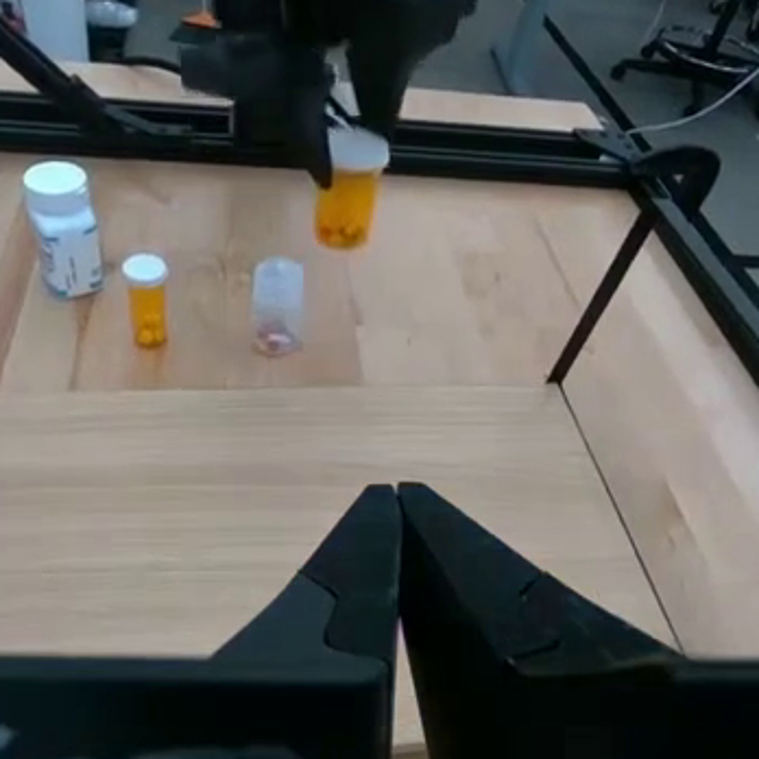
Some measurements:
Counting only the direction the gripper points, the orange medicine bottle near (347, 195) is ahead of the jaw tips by 37.2 centimetres.
